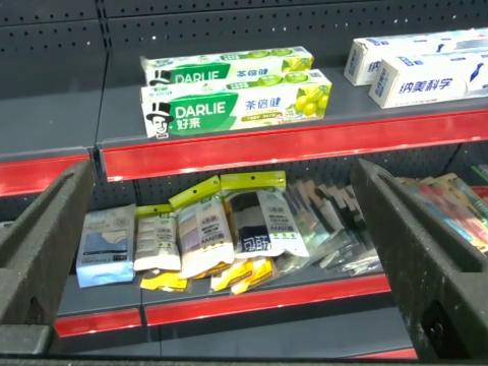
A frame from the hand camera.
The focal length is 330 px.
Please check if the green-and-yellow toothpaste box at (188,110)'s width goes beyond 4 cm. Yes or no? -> Yes.
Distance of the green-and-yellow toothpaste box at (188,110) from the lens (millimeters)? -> Approximately 386 mm.
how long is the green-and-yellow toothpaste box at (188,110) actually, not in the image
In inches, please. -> Best guess, 8.7 in.
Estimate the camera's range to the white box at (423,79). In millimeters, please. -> Roughly 400 mm from the viewpoint.
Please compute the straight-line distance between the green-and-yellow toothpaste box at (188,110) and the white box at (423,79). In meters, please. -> I get 0.290 m.
